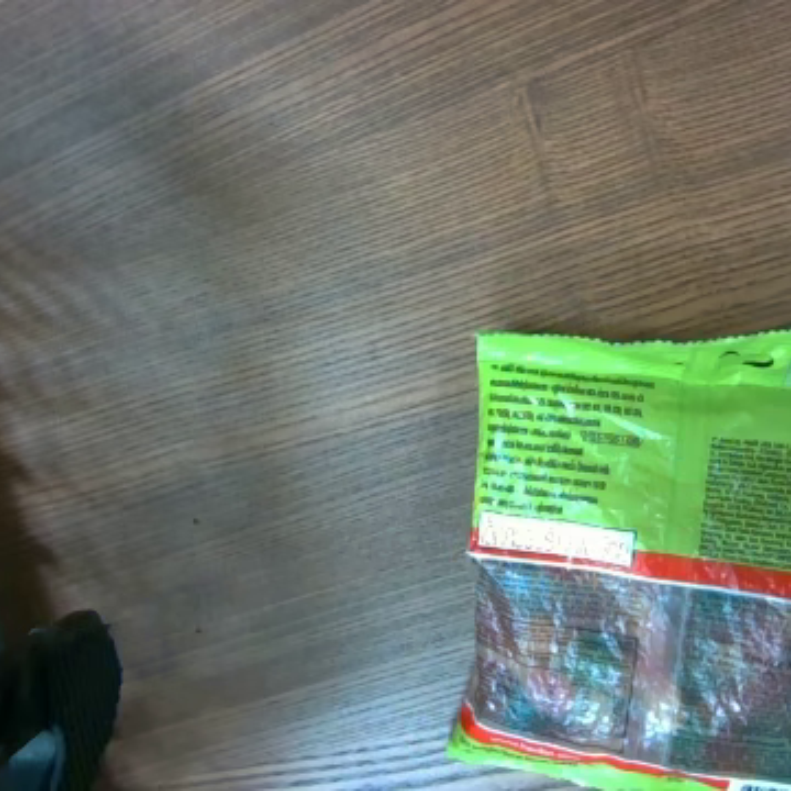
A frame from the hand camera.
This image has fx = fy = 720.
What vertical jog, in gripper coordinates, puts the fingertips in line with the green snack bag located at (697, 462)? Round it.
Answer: Down 4 centimetres.
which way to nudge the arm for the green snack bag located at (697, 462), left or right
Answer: Right.
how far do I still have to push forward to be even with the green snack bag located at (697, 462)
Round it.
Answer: 12 centimetres.
